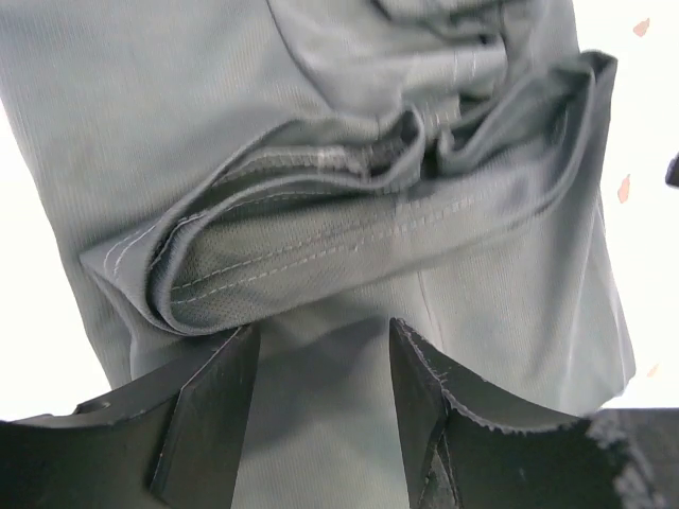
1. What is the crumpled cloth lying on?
A white surface with small orange-pink marks
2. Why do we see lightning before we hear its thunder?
Light travels through air much faster than sound does.
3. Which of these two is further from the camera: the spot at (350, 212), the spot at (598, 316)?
The spot at (598, 316).
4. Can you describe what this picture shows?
A crumpled grey garment with stitched seams lies on a white surface with small orange-pink marks, with two dark gripper fingers reaching in from the bottom.
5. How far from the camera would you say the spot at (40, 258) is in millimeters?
127 mm.
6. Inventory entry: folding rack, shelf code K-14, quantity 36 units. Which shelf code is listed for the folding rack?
The folding rack's shelf code is K-14.
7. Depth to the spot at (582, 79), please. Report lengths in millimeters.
169 mm.
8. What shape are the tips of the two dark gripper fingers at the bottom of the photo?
Tapered, narrowing toward the top
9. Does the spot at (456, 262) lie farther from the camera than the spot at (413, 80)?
Yes.
